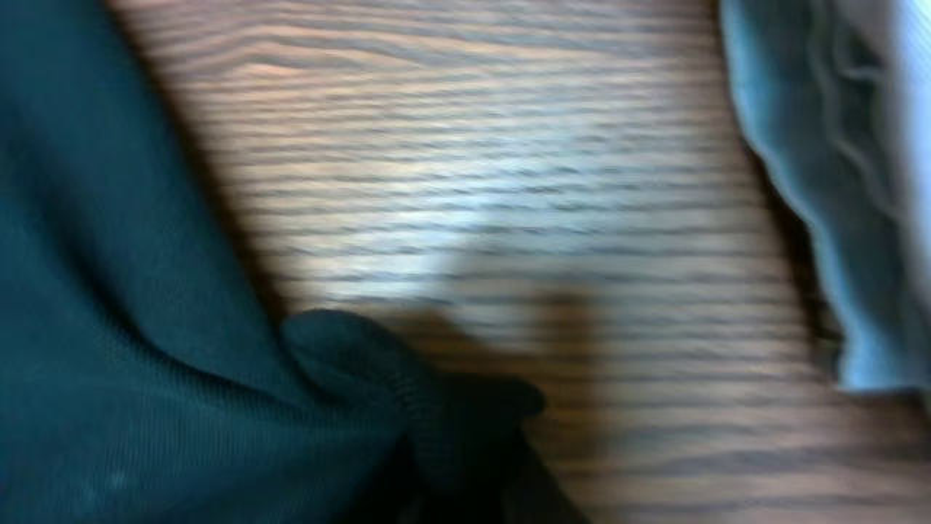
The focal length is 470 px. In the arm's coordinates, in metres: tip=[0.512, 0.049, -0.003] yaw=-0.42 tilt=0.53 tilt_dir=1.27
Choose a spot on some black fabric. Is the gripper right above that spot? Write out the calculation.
Black fabric: at (422, 401)
Where the gripper would land: (460, 433)
Offset right in the picture ≈ -0.006 m
Offset up in the picture ≈ 0.007 m
Picture right, in the arm's axes = (cos(yaw), sin(yaw)) = (cos(-0.42), sin(-0.42)) = (0.913, -0.408)
Picture up, in the arm's axes = (-sin(yaw), cos(yaw)) = (0.408, 0.913)
Move = offset right * picture right + offset up * picture up = -0.006 * (0.913, -0.408) + 0.007 * (0.408, 0.913) = (-0.003, 0.009) m
New position = tip + move = (0.512, 0.049) + (-0.003, 0.009) = (0.509, 0.058) m
Distance to move = sqrt((-0.003)^2 + 0.009^2) = 0.009 m
Lined up (within 0.02 m)? 0.009 < 0.02, so yes
